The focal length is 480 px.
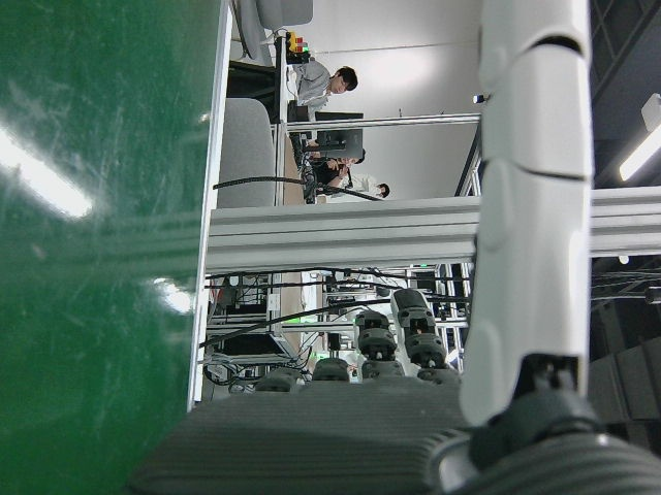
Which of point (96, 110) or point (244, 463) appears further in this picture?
point (96, 110)

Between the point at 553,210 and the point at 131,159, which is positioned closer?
the point at 553,210

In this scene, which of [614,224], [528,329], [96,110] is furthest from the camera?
[614,224]

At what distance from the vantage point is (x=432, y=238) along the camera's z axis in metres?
0.477

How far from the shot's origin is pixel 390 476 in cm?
6.8

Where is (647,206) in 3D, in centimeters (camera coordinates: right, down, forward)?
(31.2, -4.4, 47.2)

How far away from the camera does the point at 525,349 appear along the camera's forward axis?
0.061 m

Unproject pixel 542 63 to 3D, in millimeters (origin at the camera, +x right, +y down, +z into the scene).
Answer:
(30, -27, 68)

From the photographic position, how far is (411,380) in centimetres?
9.3

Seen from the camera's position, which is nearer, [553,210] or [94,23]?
[553,210]

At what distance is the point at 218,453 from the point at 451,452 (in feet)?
0.114

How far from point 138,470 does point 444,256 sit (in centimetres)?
43.4

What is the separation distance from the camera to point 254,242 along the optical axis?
483 mm

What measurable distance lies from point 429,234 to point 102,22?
34.2 centimetres

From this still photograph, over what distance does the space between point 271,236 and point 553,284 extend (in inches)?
16.84

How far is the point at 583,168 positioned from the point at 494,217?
13 mm

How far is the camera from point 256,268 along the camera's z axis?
494 millimetres

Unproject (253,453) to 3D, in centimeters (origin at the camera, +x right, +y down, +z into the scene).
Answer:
(-1.2, 3.1, 7.2)

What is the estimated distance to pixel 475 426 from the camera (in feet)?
0.219

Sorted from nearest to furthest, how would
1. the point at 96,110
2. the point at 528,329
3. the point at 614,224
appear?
1. the point at 528,329
2. the point at 96,110
3. the point at 614,224

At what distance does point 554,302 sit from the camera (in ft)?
0.201

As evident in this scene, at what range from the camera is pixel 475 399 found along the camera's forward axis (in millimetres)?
66
